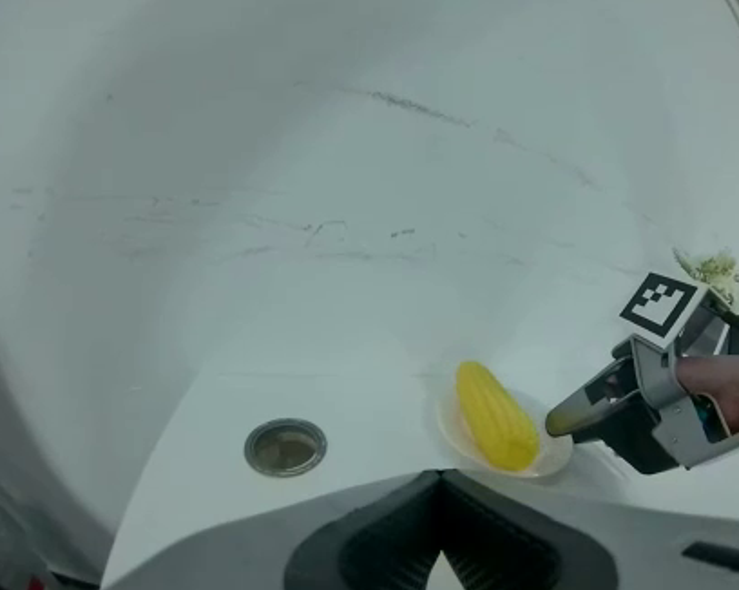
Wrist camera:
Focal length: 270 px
* **foreground pick, point (236, 133) vs point (578, 151):** Point (236, 133).
* **point (616, 391) depth value:** 0.164 m.
* **corn position in the image:** (493, 417)
